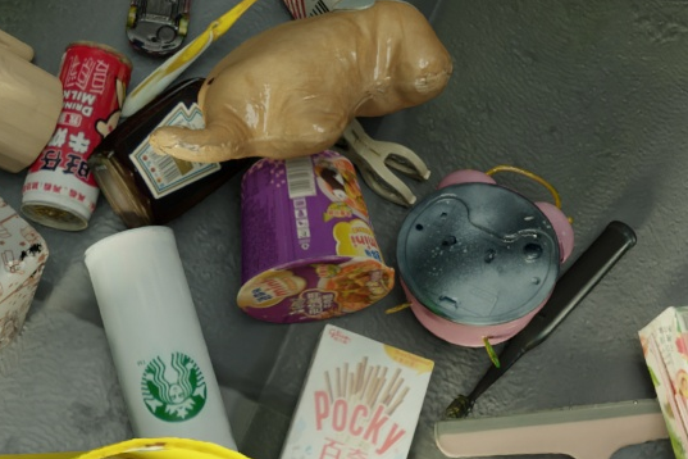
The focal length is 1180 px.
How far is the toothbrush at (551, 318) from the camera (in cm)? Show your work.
Opposite edges: (629, 225), (453, 418)
Real size across the line of sight ≈ 19.6 cm
Size in the image = √((629 − 453)² + (418 − 225)²) = 261 px
Distance = focal length × real size / size in the image = 1180 × 19.6 / 261 = 88.6 cm
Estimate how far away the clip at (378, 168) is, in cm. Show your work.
Opposite edges: (341, 134), (427, 180)
Real size across the line of sight ≈ 7.5 cm
Size in the image = √((427 − 341)² + (180 − 134)²) = 98 px
Distance = focal length × real size / size in the image = 1180 × 7.5 / 98 = 90.3 cm
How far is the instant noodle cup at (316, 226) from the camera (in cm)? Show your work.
Opposite edges: (318, 152), (317, 320)
Real size across the line of sight ≈ 12.1 cm
Size in the image = √((318 − 317)² + (320 − 152)²) = 168 px
Distance = focal length × real size / size in the image = 1180 × 12.1 / 168 = 85.0 cm
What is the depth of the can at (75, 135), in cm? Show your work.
Opposite edges: (105, 45), (48, 228)
Real size across the line of sight ≈ 14.1 cm
Size in the image = √((105 − 48)² + (228 − 45)²) = 192 px
Distance = focal length × real size / size in the image = 1180 × 14.1 / 192 = 86.7 cm
